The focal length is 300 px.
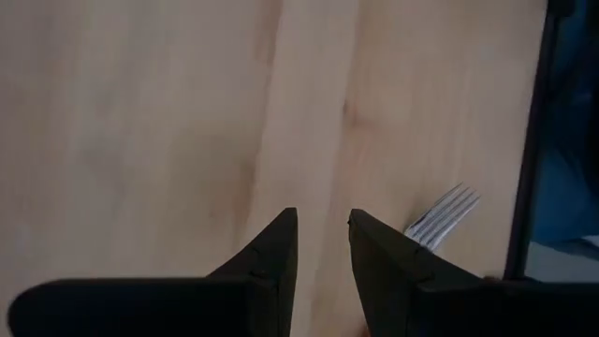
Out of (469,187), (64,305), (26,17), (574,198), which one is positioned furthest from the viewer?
(574,198)

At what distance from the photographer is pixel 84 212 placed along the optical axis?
0.150 metres

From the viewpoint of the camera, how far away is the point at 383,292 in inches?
2.93

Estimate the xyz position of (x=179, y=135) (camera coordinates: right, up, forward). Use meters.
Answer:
(-0.066, 0.019, 0.162)

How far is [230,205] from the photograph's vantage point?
0.172 meters

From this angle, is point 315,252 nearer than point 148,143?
No

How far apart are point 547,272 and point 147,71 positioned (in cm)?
32.9

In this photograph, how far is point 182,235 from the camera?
16.4 centimetres

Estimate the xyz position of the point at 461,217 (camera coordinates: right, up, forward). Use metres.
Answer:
(0.118, -0.034, 0.222)

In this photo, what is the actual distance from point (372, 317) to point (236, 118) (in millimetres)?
126

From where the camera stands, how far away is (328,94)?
187mm

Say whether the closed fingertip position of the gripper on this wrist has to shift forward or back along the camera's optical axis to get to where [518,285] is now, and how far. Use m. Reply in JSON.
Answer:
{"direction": "back", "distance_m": 0.073}

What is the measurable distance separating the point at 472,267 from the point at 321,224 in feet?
0.423

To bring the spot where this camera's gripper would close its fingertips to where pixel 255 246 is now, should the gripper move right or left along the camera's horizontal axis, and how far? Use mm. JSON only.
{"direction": "left", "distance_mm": 21}

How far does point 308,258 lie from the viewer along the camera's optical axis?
187 mm

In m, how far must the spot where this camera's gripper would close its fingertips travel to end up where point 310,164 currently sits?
0.079

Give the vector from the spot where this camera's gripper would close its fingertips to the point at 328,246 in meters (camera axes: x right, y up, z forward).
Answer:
(0.007, -0.028, 0.081)

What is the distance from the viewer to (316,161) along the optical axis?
0.186 m

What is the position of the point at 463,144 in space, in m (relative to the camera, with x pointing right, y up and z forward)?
(0.118, 0.019, 0.220)

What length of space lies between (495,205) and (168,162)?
233 mm

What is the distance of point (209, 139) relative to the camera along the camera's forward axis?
0.167 m

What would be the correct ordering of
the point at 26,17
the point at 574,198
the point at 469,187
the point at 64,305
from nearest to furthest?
the point at 64,305
the point at 26,17
the point at 469,187
the point at 574,198

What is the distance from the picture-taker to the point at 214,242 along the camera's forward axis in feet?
0.557

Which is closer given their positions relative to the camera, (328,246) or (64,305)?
(64,305)

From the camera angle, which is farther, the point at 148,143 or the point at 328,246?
the point at 328,246

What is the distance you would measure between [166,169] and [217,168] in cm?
2.7

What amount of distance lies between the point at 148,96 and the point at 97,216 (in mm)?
66
